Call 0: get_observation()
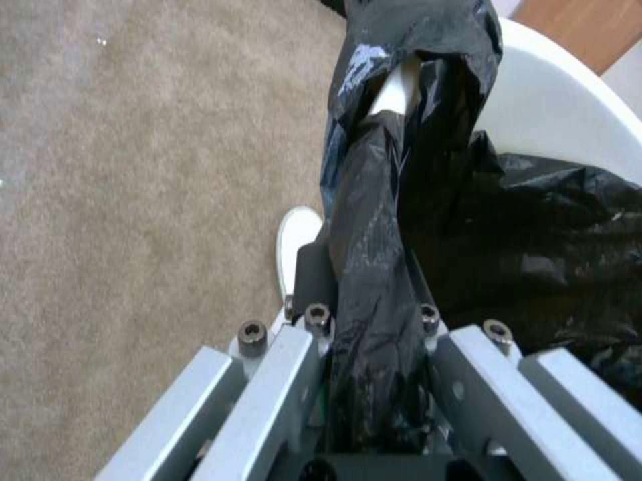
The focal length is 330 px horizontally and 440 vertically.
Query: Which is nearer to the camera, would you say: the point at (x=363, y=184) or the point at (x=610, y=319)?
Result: The point at (x=363, y=184)
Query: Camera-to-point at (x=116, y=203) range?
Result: Approx. 49.1cm
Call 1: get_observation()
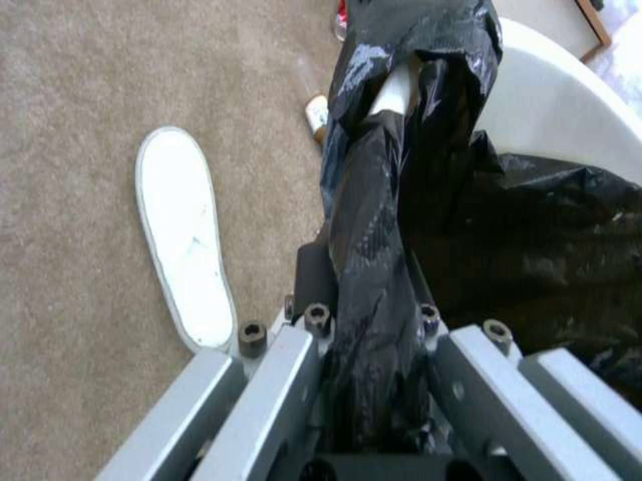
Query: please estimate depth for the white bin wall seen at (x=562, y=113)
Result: Approx. 18.3cm
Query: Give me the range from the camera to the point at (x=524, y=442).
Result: Approx. 6.4cm
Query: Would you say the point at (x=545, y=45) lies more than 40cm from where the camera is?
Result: No
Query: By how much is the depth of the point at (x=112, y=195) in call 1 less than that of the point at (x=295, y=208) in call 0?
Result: 18.3cm
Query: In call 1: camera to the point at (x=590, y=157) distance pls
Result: Approx. 19.1cm
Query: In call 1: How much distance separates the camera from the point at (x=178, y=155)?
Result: Approx. 49.2cm
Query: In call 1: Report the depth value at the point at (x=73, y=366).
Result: Approx. 37.5cm
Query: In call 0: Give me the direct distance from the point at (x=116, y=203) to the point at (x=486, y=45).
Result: Approx. 52.4cm
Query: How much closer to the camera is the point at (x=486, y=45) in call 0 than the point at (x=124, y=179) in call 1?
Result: 34.0cm
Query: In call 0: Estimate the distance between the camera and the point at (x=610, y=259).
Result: Approx. 18.7cm
